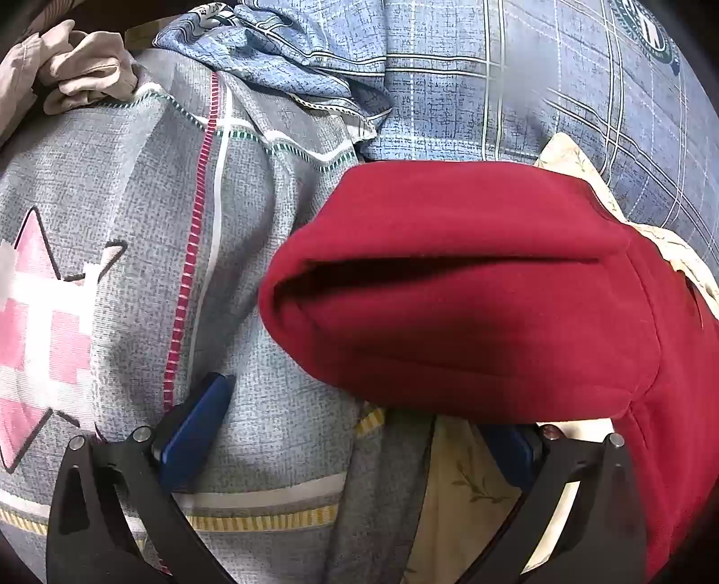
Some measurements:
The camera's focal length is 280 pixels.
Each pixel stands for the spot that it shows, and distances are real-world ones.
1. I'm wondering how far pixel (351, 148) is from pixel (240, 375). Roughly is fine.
Going straight from pixel (240, 375) to pixel (351, 148) covers 170 millimeters.
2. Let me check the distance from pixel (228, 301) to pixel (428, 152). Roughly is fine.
The distance from pixel (228, 301) to pixel (428, 152) is 222 millimeters.
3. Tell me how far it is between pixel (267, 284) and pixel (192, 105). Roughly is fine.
The Euclidean distance from pixel (267, 284) to pixel (192, 105) measures 128 millimeters.
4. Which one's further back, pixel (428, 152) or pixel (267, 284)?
Of pixel (428, 152) and pixel (267, 284), the camera is farther from pixel (428, 152).
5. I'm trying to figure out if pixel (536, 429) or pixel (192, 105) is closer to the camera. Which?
Looking at pixel (536, 429) and pixel (192, 105), what sits nearer the lens is pixel (536, 429).
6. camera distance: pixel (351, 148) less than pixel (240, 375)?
no
